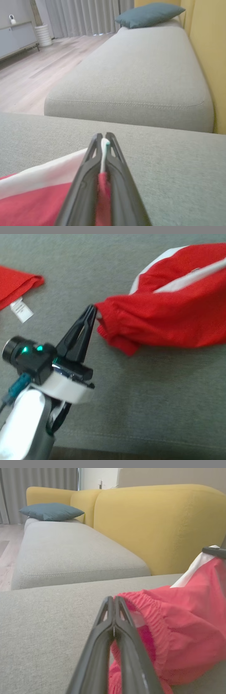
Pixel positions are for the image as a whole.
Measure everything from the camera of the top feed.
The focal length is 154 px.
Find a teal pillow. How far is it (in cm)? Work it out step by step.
Position in the image: (148, 13)
Opposite edges: (116, 18), (184, 11)
Span in pixels = sqrt((184 - 116)^2 + (18 - 11)^2) = 68 px
Actual span: about 60.5 cm
Depth = focal length * actual span / span in pixels = 154 * 60.5 / 68 = 137.0 cm
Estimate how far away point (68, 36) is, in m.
3.598
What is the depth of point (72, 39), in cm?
331.0
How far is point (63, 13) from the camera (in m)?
3.326
